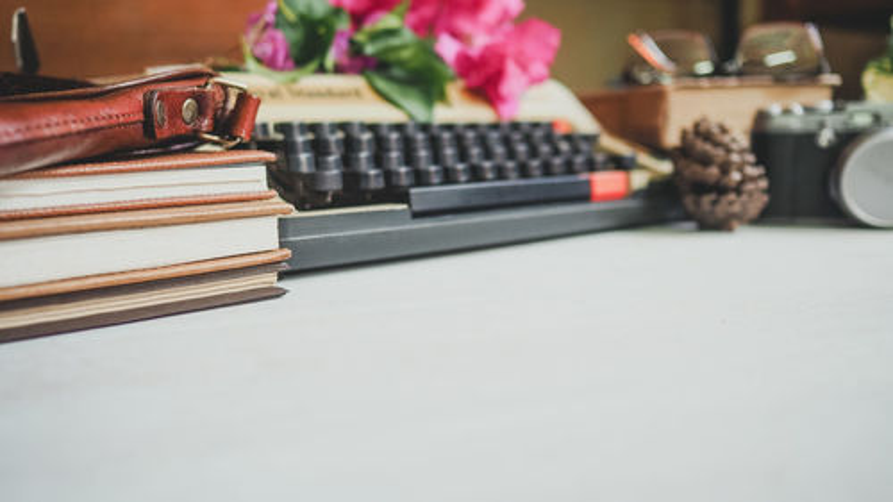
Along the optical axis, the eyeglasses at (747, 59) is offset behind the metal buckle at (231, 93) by 19.3 cm.
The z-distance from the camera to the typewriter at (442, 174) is 49.2 cm.
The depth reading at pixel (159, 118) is 38.0 cm.
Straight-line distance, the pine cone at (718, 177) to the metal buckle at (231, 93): 29.0 cm.
